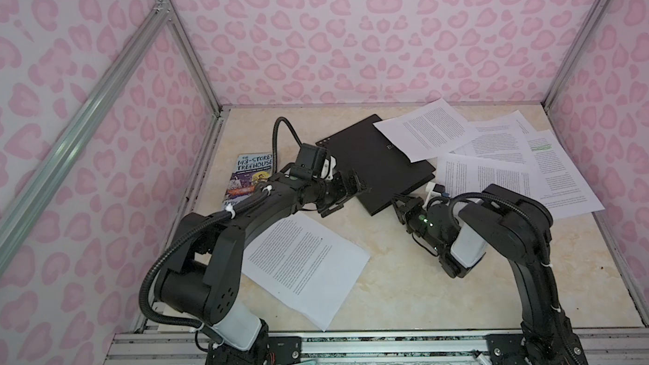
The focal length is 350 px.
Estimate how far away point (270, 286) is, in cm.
84.6
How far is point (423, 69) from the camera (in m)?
1.161
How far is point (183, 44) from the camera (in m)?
1.036
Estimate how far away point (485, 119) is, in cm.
119.1
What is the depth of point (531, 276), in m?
0.587
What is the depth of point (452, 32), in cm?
106.3
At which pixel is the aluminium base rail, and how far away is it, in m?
(152, 360), 0.763 m
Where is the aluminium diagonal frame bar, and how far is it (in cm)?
(43, 167), 59.5 cm
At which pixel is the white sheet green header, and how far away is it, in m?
(562, 181), 1.030 m
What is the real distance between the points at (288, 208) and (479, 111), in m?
0.822
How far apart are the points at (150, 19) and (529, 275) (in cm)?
103.1
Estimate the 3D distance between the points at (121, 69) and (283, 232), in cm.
54.1
